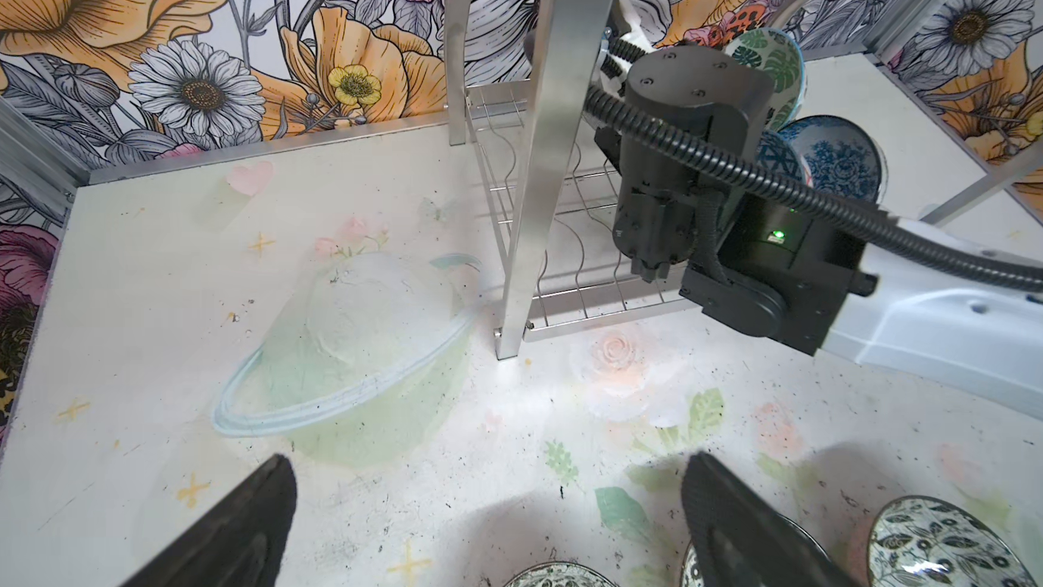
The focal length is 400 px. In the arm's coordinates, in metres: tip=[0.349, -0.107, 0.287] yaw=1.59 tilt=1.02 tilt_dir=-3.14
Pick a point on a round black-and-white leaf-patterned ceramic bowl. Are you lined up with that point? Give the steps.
Round black-and-white leaf-patterned ceramic bowl: at (945, 571)
Going straight down, the gripper lands at: (480, 510)
Offset right in the image: about 0.350 m
Offset up in the image: about -0.041 m
Image right, in the arm's axes = (cos(yaw), sin(yaw)) = (cos(1.59), sin(1.59)) = (-0.019, 1.000)
Image up, in the arm's axes = (-sin(yaw), cos(yaw)) = (-1.000, -0.019)
Move = offset right * image right + offset up * image up = 0.350 * (-0.019, 1.000) + (-0.041) * (-1.000, -0.019) = (0.034, 0.351) m
Goal = tip + move = (0.349, -0.107) + (0.034, 0.351) = (0.383, 0.244) m
Length of the move = sqrt(0.034^2 + 0.351^2) = 0.353 m
Lined up (within 0.02 m)? 0.353 >= 0.02, so no
